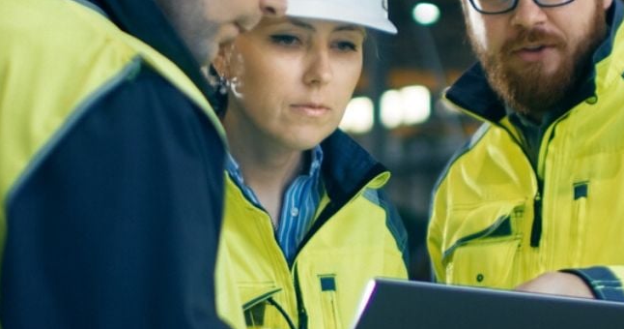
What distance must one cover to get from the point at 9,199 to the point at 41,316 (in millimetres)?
112

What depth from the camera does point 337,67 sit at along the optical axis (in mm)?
2553

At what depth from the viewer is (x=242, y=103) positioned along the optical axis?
2498 mm

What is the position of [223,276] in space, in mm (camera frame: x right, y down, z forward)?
(-98, 125, 1410)

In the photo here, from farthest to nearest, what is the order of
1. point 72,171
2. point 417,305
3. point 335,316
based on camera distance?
point 335,316 → point 417,305 → point 72,171

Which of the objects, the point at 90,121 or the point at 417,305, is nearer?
the point at 90,121

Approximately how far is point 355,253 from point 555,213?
403mm

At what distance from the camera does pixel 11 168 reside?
1.19 meters

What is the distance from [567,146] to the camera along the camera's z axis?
2414 millimetres

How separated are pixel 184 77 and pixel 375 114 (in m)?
10.5

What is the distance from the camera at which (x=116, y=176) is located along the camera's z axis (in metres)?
1.17

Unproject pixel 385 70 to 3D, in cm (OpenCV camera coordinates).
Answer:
(73, -92, 1221)

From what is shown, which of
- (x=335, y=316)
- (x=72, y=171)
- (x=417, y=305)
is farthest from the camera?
(x=335, y=316)

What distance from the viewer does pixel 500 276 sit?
2507 millimetres

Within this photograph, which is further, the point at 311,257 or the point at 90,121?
the point at 311,257

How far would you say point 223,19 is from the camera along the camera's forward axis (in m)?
1.46

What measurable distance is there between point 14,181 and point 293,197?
1396mm

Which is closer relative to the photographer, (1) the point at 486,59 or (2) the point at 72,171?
(2) the point at 72,171

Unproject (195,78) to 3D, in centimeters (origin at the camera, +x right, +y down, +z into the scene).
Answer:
(-13, -10, 141)

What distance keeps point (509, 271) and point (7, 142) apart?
148 centimetres

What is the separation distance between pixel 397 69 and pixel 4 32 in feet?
89.7

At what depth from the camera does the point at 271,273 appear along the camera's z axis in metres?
2.34

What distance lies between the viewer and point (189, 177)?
1.21 metres
